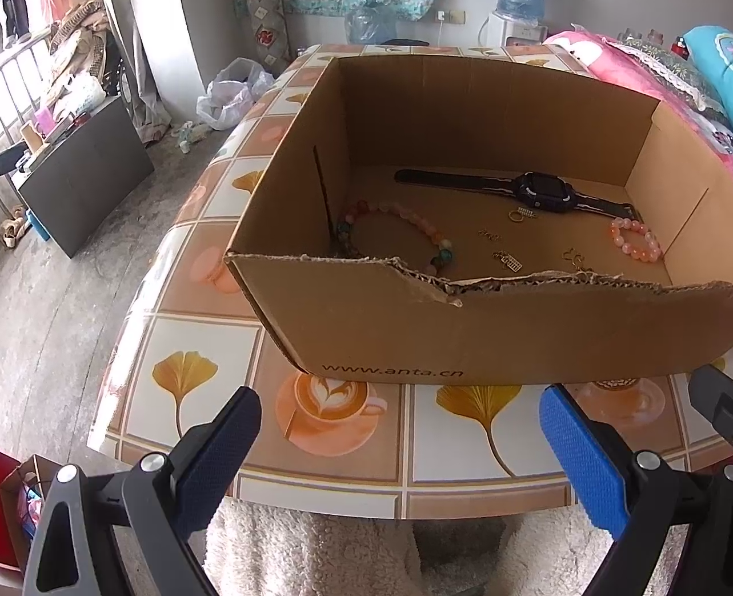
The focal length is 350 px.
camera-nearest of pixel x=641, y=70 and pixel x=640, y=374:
pixel x=640, y=374
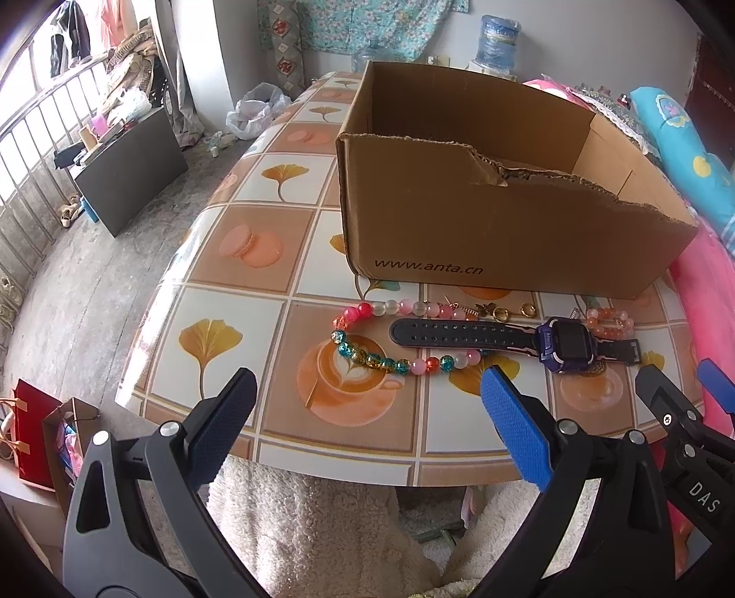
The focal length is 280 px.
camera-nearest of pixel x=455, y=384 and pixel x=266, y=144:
pixel x=455, y=384
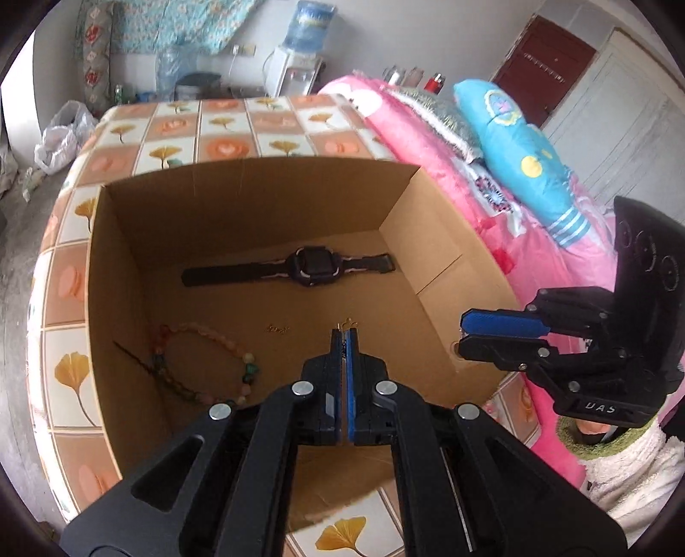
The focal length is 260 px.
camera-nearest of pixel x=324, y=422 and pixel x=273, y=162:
pixel x=324, y=422
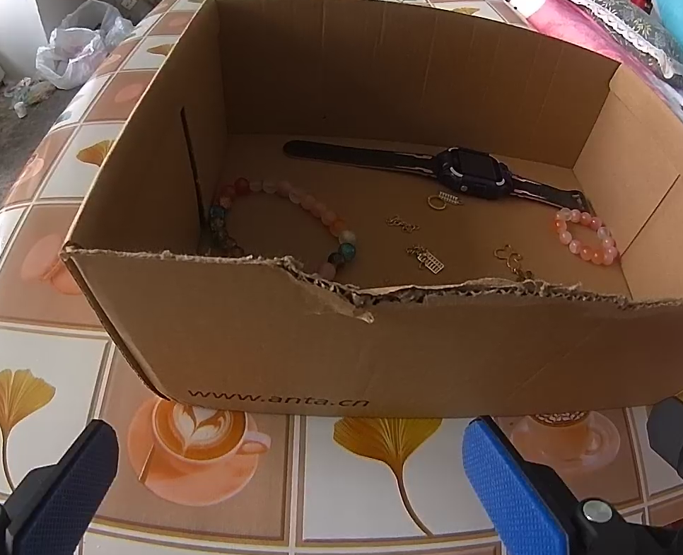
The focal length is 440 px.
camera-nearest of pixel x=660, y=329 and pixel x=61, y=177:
pixel x=660, y=329
